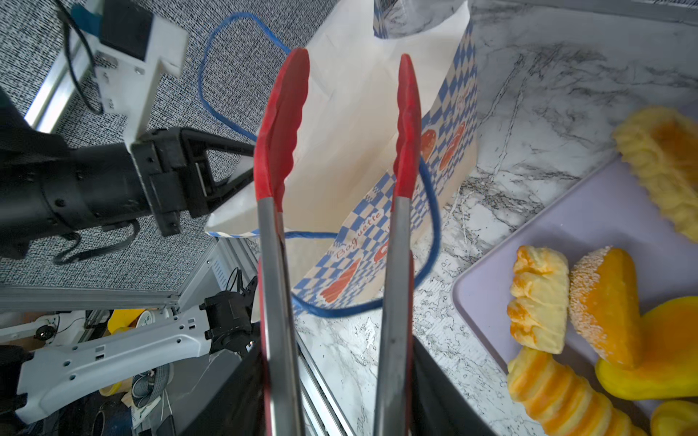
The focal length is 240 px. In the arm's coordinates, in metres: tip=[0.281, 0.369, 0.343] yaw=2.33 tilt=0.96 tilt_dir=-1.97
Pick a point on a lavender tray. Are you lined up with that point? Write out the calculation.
Lavender tray: pixel (604, 212)
Spot straight below the gripper: (336, 348)
Gap right in the picture ≈ 0.203 m
Gap up in the picture ≈ 0.120 m
Picture right, in the arm's axes = (cos(yaw), sin(yaw)) = (cos(2.33), sin(2.33)) = (-0.688, 0.725)
Picture up, in the arm's axes = (-sin(yaw), cos(yaw)) = (-0.725, -0.688)
Move = gap right · picture right + gap up · picture up = 0.203 · (-0.688, 0.725) + 0.120 · (-0.725, -0.688) = (-0.227, 0.065) m
New position = tip + move = (0.281, 0.369) + (-0.227, 0.065) = (0.054, 0.434) m
Length of the move = √((-0.227)² + 0.065²) = 0.236 m
Lined up (within 0.02 m)? 0.236 ≥ 0.02, so no
